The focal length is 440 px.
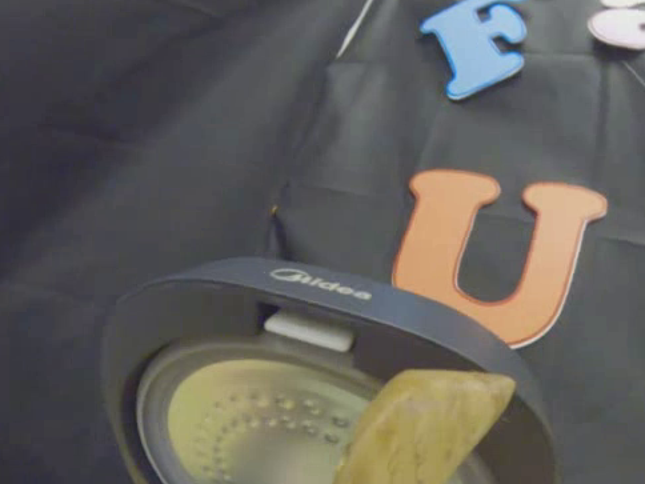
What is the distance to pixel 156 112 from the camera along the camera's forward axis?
0.825 meters

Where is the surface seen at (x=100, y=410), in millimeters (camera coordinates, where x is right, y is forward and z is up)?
(-440, 713, -339)

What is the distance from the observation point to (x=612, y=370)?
46.9cm

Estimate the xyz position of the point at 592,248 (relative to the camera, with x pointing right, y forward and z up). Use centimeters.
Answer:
(38.7, 55.4, 1.1)

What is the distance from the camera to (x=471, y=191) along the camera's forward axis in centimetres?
72.3

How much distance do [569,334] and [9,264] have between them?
997mm

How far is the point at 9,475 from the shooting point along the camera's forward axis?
640 millimetres

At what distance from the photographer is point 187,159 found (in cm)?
86.3

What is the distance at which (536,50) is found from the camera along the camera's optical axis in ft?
2.422

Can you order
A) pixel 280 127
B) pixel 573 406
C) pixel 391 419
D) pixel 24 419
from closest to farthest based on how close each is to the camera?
pixel 391 419
pixel 573 406
pixel 24 419
pixel 280 127

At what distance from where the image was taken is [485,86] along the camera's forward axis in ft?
2.597

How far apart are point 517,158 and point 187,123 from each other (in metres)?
0.637

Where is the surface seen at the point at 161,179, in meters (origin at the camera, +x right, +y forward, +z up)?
(-0.314, 0.829, 0.155)

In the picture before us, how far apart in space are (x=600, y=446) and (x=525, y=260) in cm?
32.8

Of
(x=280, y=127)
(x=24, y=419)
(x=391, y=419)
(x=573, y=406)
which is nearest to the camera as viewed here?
(x=391, y=419)

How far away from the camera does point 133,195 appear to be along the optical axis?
0.796 m

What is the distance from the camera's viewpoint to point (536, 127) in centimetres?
68.7

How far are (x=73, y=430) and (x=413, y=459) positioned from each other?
34.94 inches

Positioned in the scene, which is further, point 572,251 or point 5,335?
point 5,335

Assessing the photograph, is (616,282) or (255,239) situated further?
(255,239)

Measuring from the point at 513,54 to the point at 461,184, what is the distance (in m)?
0.366

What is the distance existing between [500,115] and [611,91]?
0.219 metres

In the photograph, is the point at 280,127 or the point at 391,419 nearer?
the point at 391,419
